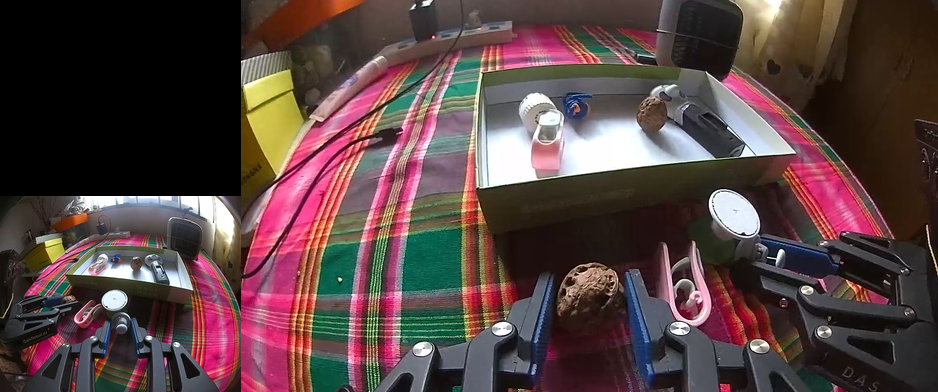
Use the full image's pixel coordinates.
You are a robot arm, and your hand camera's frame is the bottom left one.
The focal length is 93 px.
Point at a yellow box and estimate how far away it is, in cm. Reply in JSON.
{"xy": [45, 254], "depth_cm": 31.4}
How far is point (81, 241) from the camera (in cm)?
41.1
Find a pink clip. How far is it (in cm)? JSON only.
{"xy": [87, 315], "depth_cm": 12.6}
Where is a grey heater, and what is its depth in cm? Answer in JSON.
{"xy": [184, 238], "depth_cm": 18.3}
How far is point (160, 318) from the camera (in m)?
0.13
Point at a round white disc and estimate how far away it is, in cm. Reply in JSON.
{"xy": [114, 299], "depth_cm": 12.0}
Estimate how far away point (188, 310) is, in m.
0.12
